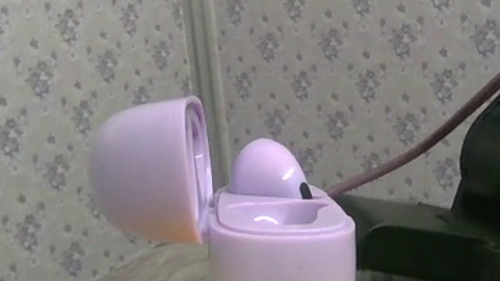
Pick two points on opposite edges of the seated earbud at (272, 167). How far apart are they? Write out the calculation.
Real size ≈ 1.2 cm
Endpoints: (234, 164), (301, 170)
Size in pixels = √((301 − 234)² + (170 − 164)²) = 67 px
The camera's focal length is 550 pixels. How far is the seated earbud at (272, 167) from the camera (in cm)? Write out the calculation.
Distance = focal length × real size ÷ size in pixels = 550 × 1.2 ÷ 67 = 9.9 cm
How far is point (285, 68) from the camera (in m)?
0.914
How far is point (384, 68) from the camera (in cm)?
82.0
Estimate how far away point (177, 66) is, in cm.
95.7
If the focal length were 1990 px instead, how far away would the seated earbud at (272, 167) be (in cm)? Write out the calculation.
Distance = focal length × real size ÷ size in pixels = 1990 × 1.2 ÷ 67 = 35.6 cm
